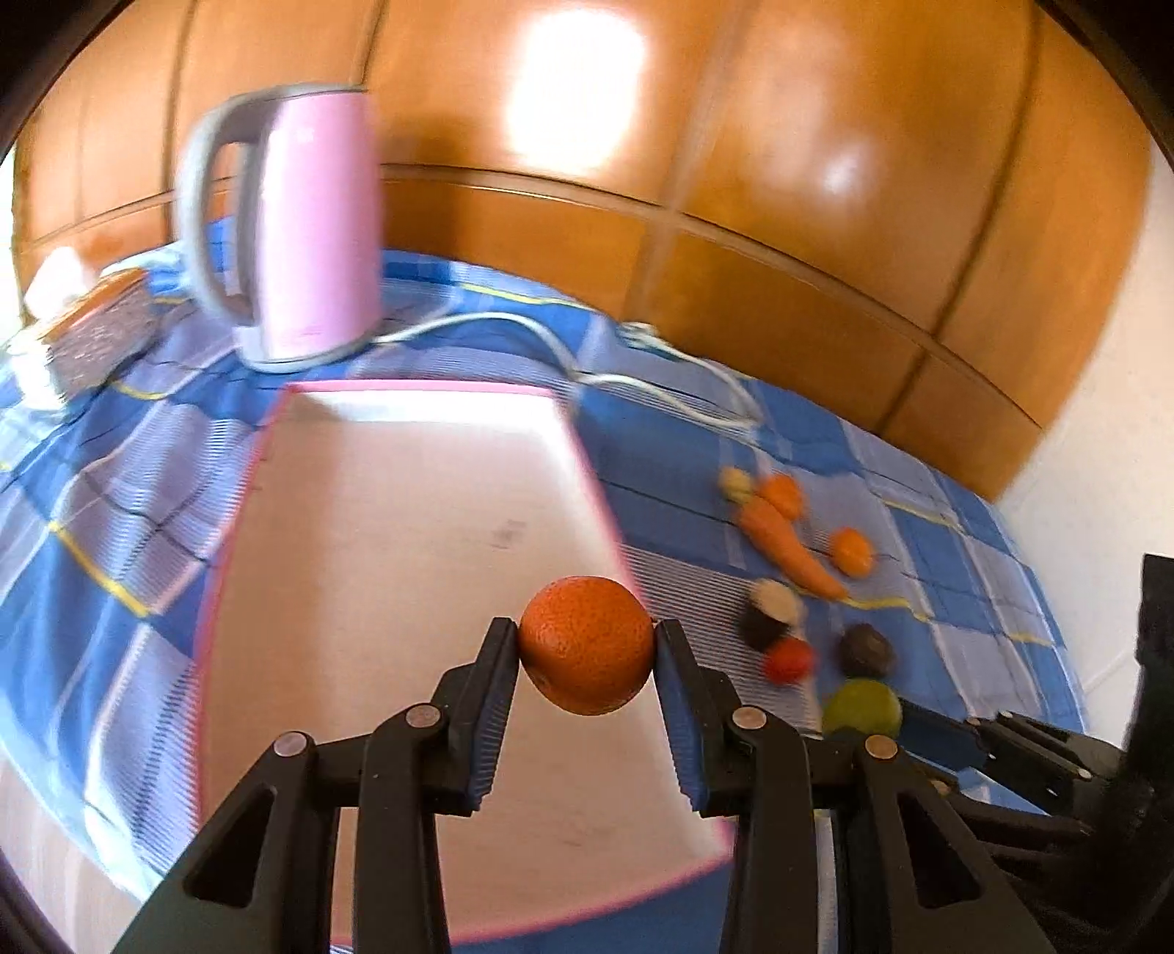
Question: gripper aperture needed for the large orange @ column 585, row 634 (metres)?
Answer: approximately 0.035 m

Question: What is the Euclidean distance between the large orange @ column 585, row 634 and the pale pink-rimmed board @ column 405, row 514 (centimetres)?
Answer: approximately 16.2 cm

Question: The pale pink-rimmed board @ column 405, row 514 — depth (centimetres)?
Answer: approximately 23.4 cm

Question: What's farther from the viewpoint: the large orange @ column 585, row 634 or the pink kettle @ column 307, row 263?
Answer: the pink kettle

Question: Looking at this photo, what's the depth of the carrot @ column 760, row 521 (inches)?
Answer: approximately 11.5 in

